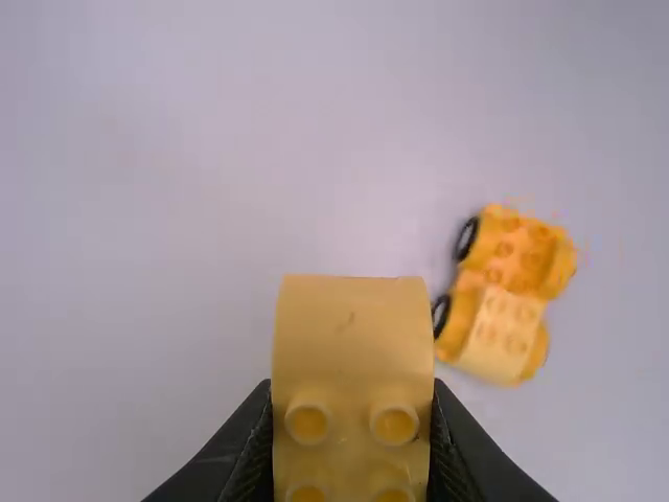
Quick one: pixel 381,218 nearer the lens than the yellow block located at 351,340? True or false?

false

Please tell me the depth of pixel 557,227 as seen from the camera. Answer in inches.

9.1in from the camera.

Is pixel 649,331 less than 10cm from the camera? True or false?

false

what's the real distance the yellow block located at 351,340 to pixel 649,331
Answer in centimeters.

Looks like 25.3cm.

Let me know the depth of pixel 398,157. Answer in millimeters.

257mm from the camera.

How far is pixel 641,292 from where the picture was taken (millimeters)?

250mm.

